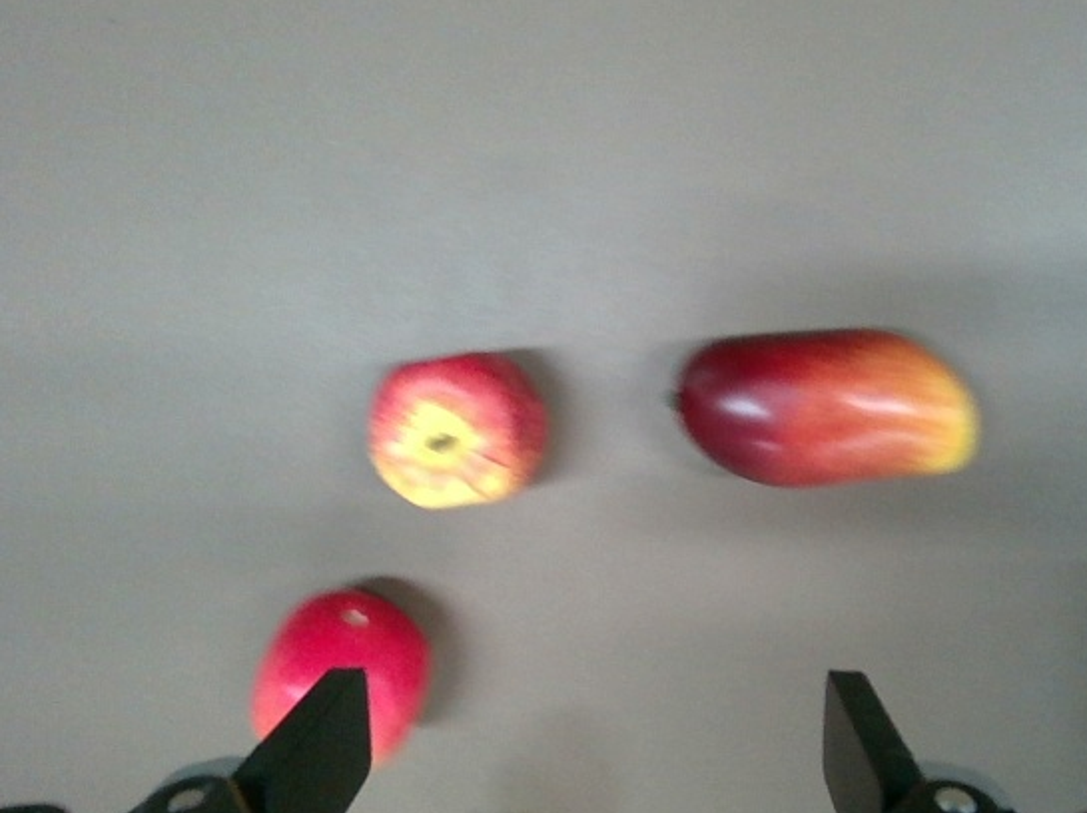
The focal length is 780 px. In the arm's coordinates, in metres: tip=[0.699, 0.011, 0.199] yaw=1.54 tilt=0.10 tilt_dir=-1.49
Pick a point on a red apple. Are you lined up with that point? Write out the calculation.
Red apple: pixel (344, 628)
Going straight down, the gripper lands at: (666, 508)
Offset right in the picture ≈ -0.138 m
Offset up in the picture ≈ -0.043 m
Picture right, in the arm's axes = (cos(yaw), sin(yaw)) = (cos(1.54), sin(1.54)) = (0.031, 1.000)
Picture up, in the arm's axes = (-sin(yaw), cos(yaw)) = (-1.000, 0.031)
Move = offset right * picture right + offset up * picture up = -0.138 * (0.031, 1.000) + (-0.043) * (-1.000, 0.031) = (0.039, -0.139) m
Goal = tip + move = (0.699, 0.011) + (0.039, -0.139) = (0.738, -0.128) m
Distance to move = sqrt(0.039^2 + (-0.139)^2) = 0.144 m
Lined up (within 0.02 m)? 0.144 >= 0.02, so no
